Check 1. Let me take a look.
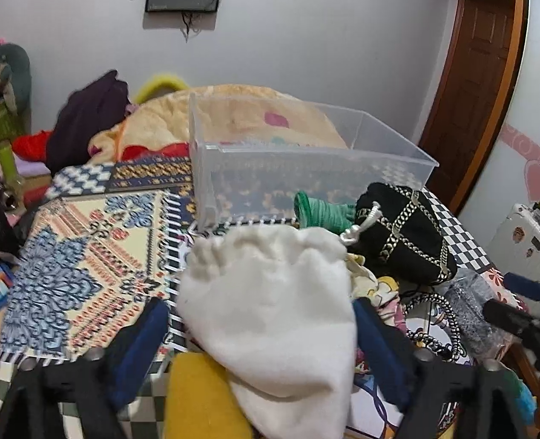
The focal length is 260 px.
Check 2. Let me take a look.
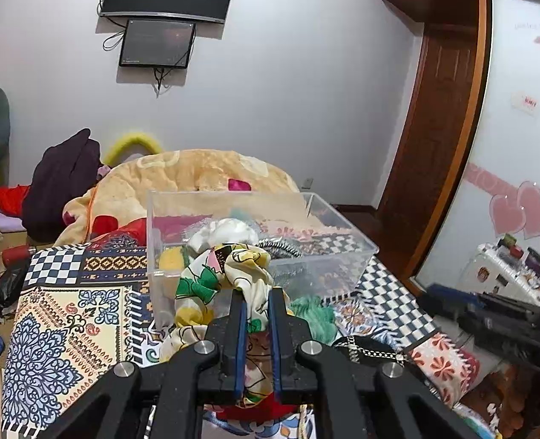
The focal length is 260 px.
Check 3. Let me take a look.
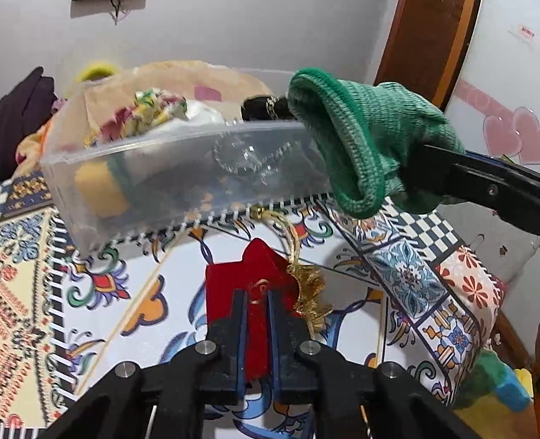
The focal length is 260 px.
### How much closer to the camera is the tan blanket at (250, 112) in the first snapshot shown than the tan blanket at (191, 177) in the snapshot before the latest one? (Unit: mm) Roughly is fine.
492 mm

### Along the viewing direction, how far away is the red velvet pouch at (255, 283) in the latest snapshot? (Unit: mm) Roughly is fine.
124 mm

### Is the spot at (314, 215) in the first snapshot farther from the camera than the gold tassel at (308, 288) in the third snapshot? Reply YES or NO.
YES

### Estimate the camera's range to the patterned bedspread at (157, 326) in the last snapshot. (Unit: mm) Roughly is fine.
125 mm

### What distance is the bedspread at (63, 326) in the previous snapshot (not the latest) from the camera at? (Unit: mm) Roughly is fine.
188 mm

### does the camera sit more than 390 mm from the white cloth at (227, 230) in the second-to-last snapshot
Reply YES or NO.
NO

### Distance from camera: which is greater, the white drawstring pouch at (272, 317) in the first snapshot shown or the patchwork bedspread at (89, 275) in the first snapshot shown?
the patchwork bedspread

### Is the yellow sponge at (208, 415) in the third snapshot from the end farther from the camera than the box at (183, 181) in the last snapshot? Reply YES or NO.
NO

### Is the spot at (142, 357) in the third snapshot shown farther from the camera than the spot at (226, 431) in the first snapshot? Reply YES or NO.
YES

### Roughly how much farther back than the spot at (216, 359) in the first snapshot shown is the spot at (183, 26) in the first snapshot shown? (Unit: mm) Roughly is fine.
1021 mm

